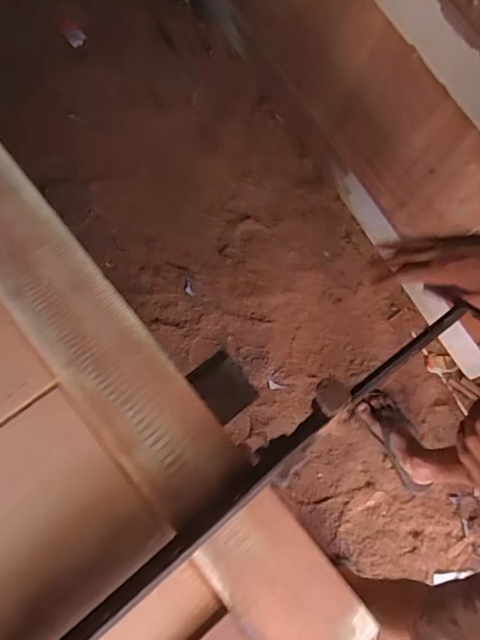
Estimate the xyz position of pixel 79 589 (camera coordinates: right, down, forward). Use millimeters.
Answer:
(-152, 257, 465)

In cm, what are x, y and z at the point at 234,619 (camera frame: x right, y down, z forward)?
(-0.5, 28.8, 46.8)

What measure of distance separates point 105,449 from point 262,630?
0.234 meters

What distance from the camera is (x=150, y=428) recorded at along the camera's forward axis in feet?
1.652

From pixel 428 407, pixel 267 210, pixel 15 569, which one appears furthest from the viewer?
pixel 267 210

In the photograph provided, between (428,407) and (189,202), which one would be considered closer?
(428,407)

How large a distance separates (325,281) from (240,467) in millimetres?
983

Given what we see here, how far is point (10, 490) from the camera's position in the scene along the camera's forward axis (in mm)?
495

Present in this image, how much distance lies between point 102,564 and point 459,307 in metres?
0.482

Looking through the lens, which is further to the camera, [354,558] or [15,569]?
[354,558]

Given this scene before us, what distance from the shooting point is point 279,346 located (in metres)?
1.350

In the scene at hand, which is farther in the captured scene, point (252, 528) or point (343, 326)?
point (343, 326)

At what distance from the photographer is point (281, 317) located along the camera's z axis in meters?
1.378

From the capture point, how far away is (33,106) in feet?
4.564

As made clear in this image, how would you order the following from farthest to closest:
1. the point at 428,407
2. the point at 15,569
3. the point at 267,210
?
the point at 267,210, the point at 428,407, the point at 15,569

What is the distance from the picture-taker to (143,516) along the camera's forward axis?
0.488m

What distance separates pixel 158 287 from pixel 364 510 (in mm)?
814

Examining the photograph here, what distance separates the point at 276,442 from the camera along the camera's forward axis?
511mm

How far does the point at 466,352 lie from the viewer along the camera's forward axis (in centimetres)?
132.9

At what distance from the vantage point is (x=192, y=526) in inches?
19.13

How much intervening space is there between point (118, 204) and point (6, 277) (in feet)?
3.312

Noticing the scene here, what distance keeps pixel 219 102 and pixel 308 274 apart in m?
0.617

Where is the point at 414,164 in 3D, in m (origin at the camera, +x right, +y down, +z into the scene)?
(0.440, -0.390, 1.212)
